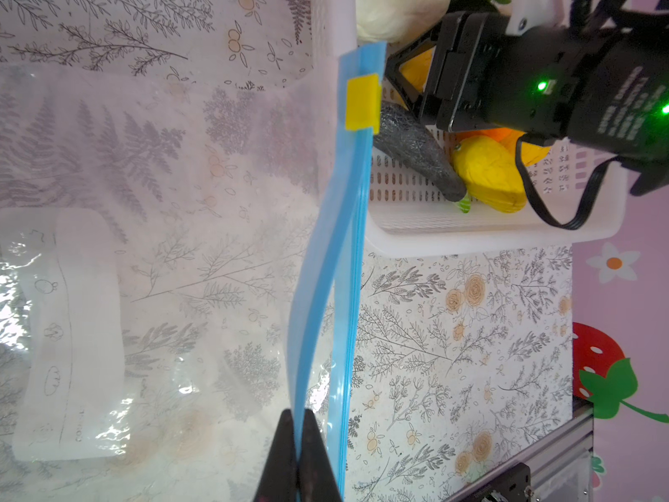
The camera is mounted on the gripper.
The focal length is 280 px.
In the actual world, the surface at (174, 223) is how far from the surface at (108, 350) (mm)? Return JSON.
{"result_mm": 98}
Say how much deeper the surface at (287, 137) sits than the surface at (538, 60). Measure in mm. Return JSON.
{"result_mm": 52}
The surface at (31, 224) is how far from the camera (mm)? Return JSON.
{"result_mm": 158}
